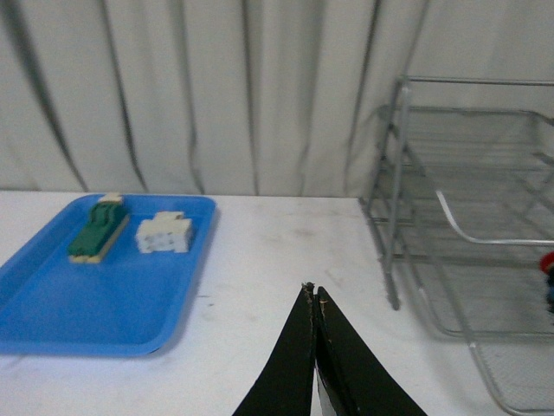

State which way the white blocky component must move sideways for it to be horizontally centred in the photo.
Right

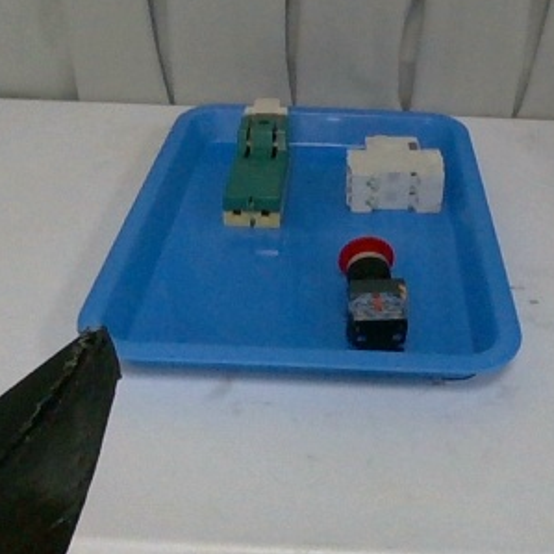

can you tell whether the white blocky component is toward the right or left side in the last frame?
Right

